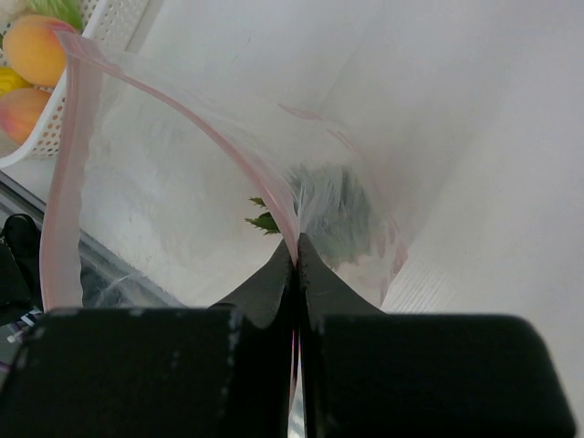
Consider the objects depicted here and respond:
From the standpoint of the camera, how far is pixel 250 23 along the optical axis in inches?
17.44

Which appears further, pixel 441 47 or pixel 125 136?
pixel 125 136

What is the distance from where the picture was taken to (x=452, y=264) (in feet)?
1.32

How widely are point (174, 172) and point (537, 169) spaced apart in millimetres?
427

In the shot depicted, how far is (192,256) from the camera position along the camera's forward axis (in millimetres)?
454

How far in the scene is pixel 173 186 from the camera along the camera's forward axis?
1.503 ft

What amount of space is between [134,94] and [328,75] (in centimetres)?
25.2

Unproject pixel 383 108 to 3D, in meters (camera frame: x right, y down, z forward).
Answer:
(0.102, -0.132, 0.414)

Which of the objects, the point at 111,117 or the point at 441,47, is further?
the point at 111,117

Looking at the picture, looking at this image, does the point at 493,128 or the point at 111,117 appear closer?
the point at 493,128

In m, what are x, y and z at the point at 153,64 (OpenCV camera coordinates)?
(-0.184, -0.203, 0.458)

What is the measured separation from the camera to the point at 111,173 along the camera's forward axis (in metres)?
0.47

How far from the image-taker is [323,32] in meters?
0.43

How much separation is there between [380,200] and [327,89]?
5.76 inches

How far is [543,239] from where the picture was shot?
1.269 feet

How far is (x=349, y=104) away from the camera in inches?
16.57

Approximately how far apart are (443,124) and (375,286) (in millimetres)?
198

